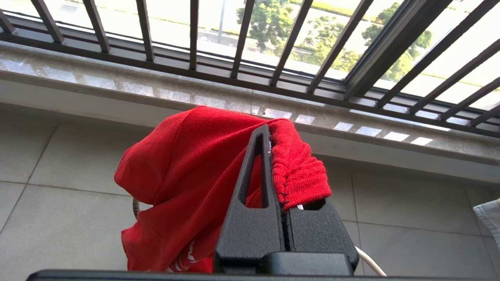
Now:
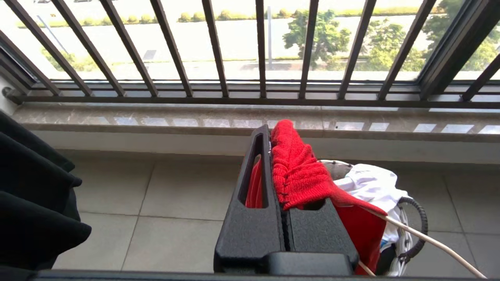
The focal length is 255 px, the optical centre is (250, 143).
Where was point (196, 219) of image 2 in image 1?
[102, 193]
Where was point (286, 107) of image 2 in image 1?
[216, 84]
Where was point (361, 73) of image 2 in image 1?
[297, 63]
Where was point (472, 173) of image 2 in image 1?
[374, 171]
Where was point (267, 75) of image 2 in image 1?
[199, 46]
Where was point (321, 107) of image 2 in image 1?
[252, 91]
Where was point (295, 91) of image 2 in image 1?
[228, 69]
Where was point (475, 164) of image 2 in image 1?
[377, 164]
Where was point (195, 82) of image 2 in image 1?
[113, 36]
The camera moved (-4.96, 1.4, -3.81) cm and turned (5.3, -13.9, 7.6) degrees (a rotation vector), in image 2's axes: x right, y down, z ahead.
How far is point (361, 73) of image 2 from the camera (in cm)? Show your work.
Same point in image 1: (297, 63)
Lens distortion: small
With the camera's turn undone = (297, 63) rotated by (-5.3, 13.9, -7.6) degrees = (353, 74)
Shift in x = 353 - 361 = -8 px, too small to triangulate
Depth by eye ≈ 82.8 cm
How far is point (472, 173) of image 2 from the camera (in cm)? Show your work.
Same point in image 1: (374, 171)
Lens distortion: small
With the camera's turn undone = (374, 171) rotated by (-5.3, 13.9, -7.6) degrees = (470, 178)
Shift in y = 178 - 173 = 5 px, too small to triangulate
Depth by eye ≈ 99.9 cm
